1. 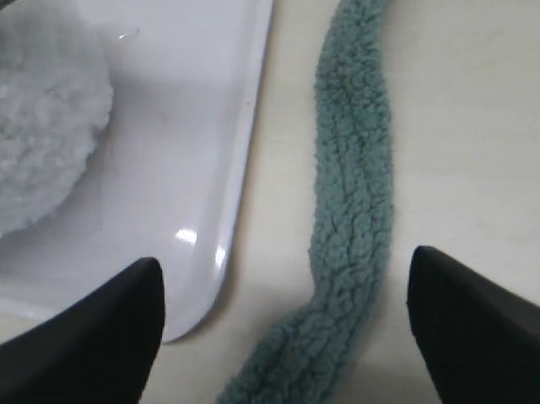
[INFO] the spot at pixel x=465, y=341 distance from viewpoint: 8.8 cm
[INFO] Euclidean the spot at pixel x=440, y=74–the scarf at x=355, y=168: 6.1 cm
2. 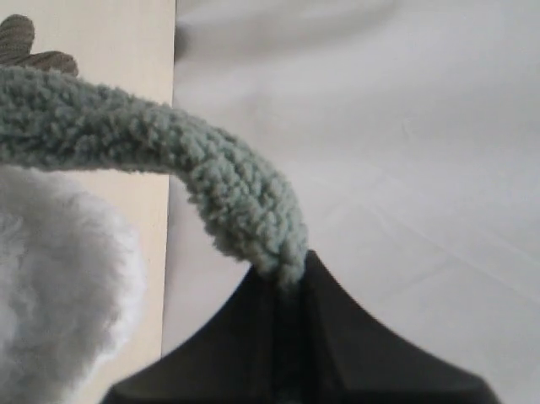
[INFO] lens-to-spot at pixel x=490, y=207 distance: 36.5 cm
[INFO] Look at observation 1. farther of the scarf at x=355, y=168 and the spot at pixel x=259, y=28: the spot at pixel x=259, y=28
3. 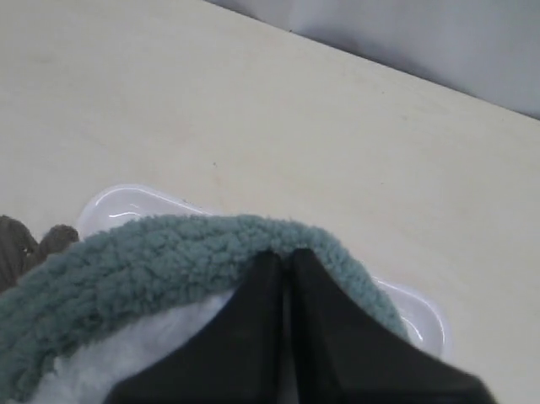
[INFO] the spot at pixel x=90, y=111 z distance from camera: 34.0 cm
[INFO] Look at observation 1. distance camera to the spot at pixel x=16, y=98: 15.3 cm
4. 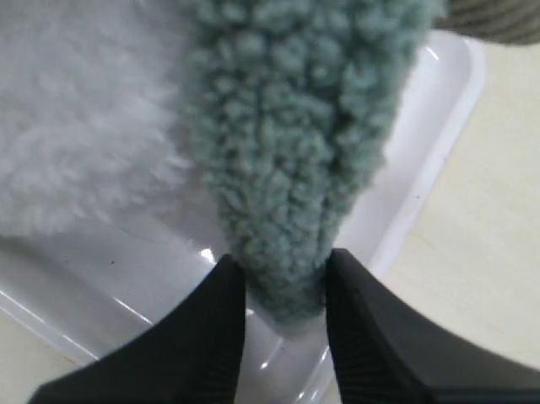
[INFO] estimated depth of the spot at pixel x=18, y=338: 13.8 cm
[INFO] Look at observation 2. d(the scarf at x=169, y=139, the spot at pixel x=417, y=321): 35.4 cm
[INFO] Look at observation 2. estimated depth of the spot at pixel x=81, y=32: 37.4 cm
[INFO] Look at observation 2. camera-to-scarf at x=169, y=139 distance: 9.6 cm
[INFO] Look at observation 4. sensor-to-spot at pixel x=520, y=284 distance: 16.8 cm
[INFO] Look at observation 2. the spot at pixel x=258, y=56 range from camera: 46.1 cm
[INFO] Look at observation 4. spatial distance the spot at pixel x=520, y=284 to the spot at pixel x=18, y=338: 18.6 cm
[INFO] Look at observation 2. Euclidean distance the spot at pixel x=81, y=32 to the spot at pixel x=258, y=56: 17.8 cm
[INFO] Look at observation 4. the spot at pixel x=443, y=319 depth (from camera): 16.0 cm
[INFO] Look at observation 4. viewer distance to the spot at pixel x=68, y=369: 13.7 cm
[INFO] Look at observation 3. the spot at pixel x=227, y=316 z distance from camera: 8.1 cm
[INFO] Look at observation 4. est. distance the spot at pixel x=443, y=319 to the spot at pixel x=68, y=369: 13.4 cm
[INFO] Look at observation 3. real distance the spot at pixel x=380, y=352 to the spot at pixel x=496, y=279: 28.7 cm
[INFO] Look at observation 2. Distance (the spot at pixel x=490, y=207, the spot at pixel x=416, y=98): 11.8 cm
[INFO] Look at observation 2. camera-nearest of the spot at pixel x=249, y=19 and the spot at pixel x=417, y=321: the spot at pixel x=417, y=321
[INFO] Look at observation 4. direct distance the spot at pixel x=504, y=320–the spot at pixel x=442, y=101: 9.4 cm
